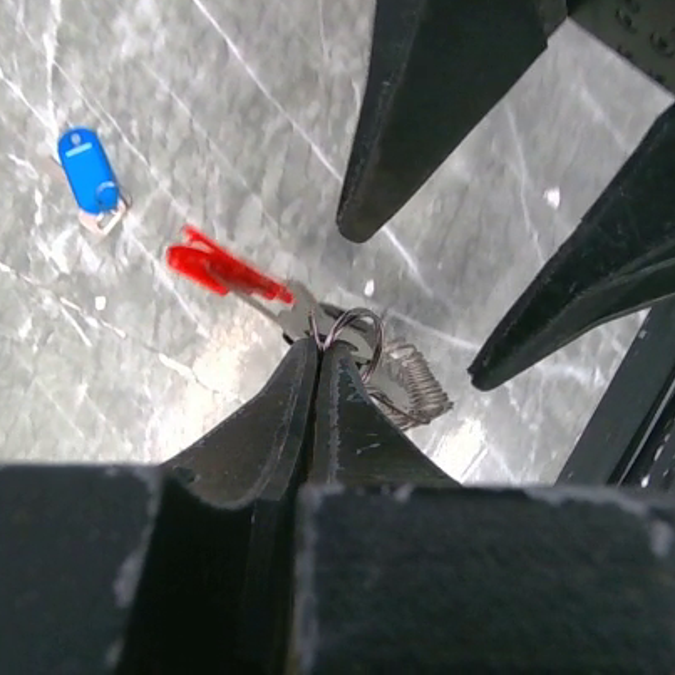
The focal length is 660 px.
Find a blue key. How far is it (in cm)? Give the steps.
Location: (82, 156)
Edges: (72, 129), (104, 213)
Span in the image = sqrt((104 - 72)**2 + (213 - 129)**2) = 90 px
Real span ~ 4.9 cm
Distance from the camera = focal length * real span / span in the image = 660 * 4.9 / 90 = 35.9 cm
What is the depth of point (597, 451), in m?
0.342
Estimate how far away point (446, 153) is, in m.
0.169
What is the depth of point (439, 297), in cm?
34.3
